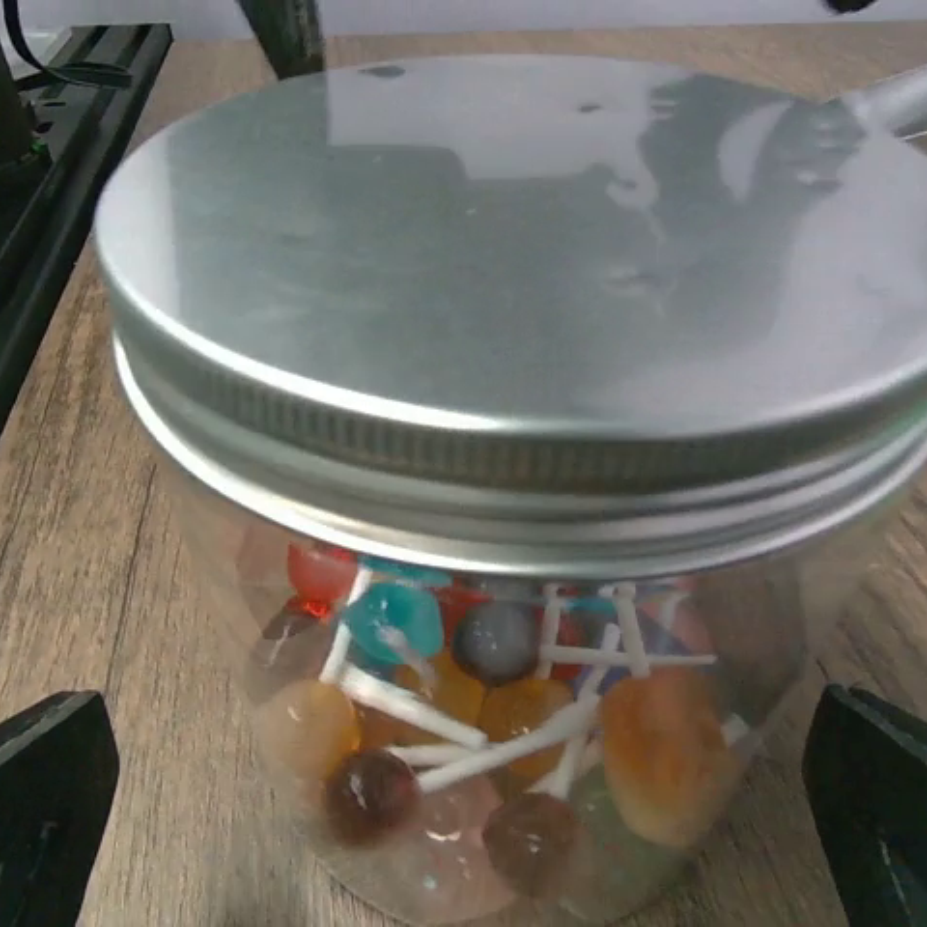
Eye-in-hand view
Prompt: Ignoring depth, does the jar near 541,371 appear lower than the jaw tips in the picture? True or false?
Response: False.

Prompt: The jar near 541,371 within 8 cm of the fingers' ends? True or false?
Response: True.

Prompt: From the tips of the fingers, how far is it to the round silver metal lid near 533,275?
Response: 2.4 in.

